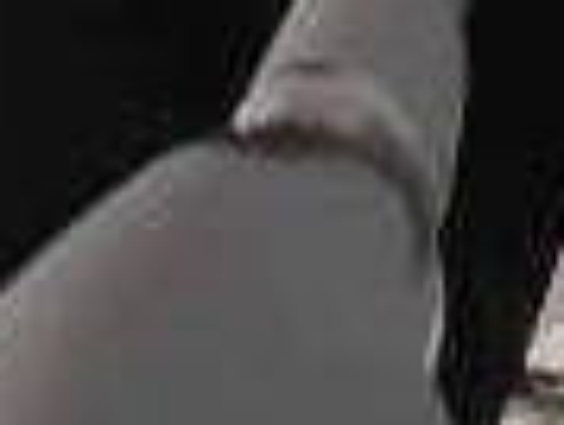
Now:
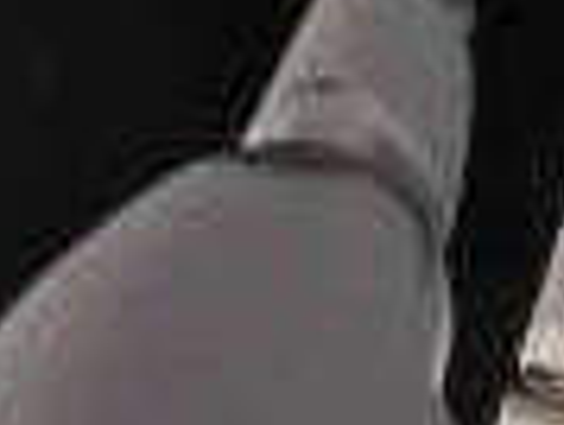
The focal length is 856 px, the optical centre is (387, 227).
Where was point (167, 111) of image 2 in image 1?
[128, 115]
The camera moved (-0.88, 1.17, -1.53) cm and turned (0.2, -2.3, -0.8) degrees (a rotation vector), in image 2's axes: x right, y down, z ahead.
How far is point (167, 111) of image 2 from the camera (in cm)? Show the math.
Same point in image 1: (128, 115)
Lens distortion: too large to triangulate
Estimated depth: about 77.5 cm
